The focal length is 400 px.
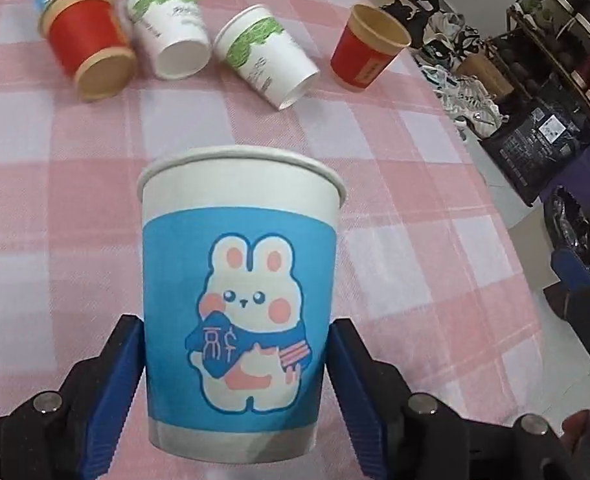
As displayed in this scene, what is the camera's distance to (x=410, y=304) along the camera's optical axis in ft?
1.077

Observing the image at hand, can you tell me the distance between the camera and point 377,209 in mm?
361

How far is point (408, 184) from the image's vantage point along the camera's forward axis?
400 mm

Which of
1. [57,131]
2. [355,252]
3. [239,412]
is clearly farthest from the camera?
[355,252]

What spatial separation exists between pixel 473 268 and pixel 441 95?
1028mm

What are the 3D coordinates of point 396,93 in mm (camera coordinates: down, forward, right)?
(-183, 476, 134)

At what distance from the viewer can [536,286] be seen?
103.1 centimetres

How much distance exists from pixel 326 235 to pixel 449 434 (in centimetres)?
6.3

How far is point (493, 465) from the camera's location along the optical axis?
2.73 inches

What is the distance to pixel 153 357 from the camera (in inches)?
3.92

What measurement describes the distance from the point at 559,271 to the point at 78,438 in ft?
0.877

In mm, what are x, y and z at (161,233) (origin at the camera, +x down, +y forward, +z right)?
(-2, 101, -35)

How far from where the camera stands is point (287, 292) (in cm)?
9.9

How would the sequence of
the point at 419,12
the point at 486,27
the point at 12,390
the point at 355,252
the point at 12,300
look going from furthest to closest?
the point at 486,27 > the point at 419,12 > the point at 355,252 > the point at 12,300 > the point at 12,390

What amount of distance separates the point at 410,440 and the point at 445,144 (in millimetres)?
458

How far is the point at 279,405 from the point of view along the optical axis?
9.6 centimetres

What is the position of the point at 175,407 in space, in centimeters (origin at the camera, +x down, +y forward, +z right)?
(4.4, 9.4, -3.0)

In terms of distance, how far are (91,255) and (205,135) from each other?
5.54 inches

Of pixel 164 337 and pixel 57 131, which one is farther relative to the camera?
pixel 57 131

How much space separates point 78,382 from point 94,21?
0.286m

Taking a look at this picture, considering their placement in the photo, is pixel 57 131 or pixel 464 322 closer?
pixel 57 131

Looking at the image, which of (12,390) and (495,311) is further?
(495,311)

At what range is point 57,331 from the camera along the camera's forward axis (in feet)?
0.665
